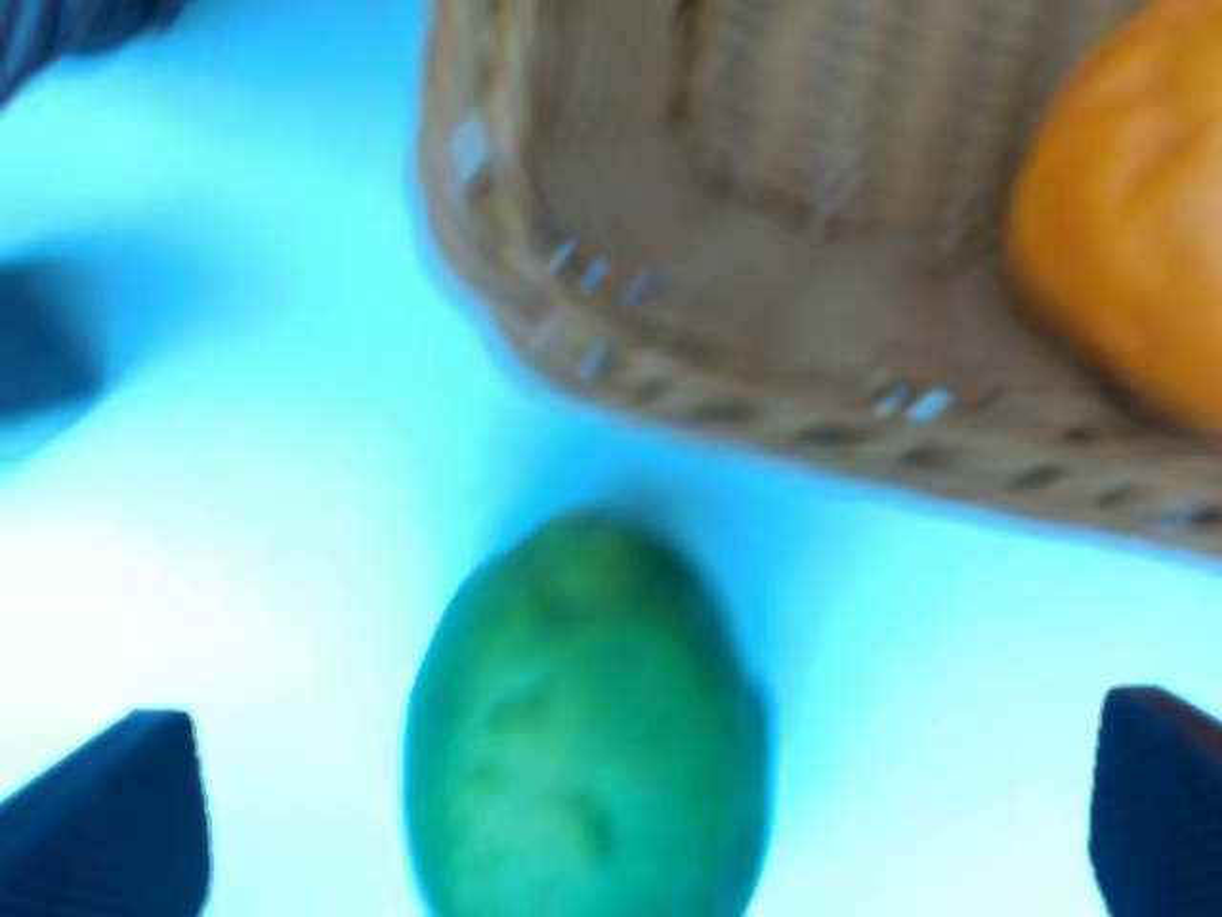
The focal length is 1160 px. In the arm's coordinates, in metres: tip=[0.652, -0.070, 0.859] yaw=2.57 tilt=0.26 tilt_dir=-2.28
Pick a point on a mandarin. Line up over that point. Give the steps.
Mandarin: at (1127, 230)
Going straight down, the gripper lands at: (599, 575)
Error right in the picture: about 0.076 m
Error up in the picture: about 0.056 m
Picture right, in the arm's axes = (cos(yaw), sin(yaw)) = (cos(2.57), sin(2.57)) = (-0.841, 0.541)
Picture up, in the arm's axes = (-sin(yaw), cos(yaw)) = (-0.541, -0.841)
Move = error right * picture right + error up * picture up = 0.076 * (-0.841, 0.541) + 0.056 * (-0.541, -0.841) = (-0.094, -0.006) m
Target = tip + move = (0.652, -0.070) + (-0.094, -0.006) = (0.558, -0.076) m
Distance to move = sqrt((-0.094)^2 + (-0.006)^2) = 0.094 m
Lined up before moving (within 0.02 m)? 0.094 >= 0.02, so no
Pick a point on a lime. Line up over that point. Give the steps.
Lime: at (581, 736)
Going straight down, the gripper lands at: (599, 575)
Error right in the picture: about -0.003 m
Error up in the picture: about -0.022 m
Picture right, in the arm's axes = (cos(yaw), sin(yaw)) = (cos(2.57), sin(2.57)) = (-0.841, 0.541)
Picture up, in the arm's axes = (-sin(yaw), cos(yaw)) = (-0.541, -0.841)
Move = error right * picture right + error up * picture up = -0.003 * (-0.841, 0.541) + (-0.022) * (-0.541, -0.841) = (0.014, 0.017) m
Target = tip + move = (0.652, -0.070) + (0.014, 0.017) = (0.666, -0.053) m
Distance to move = sqrt(0.014^2 + 0.017^2) = 0.022 m
Lined up before moving (within 0.02 m)? 0.022 >= 0.02, so no
